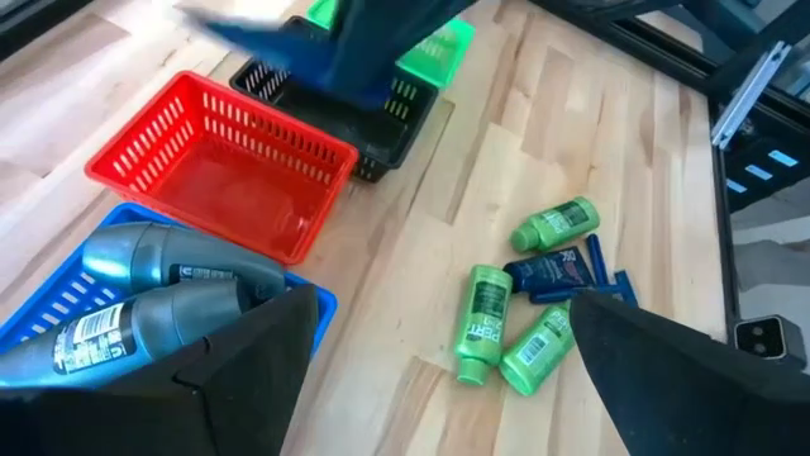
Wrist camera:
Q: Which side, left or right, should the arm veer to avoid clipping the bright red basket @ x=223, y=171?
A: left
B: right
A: B
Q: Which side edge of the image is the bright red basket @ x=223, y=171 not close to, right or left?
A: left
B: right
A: B
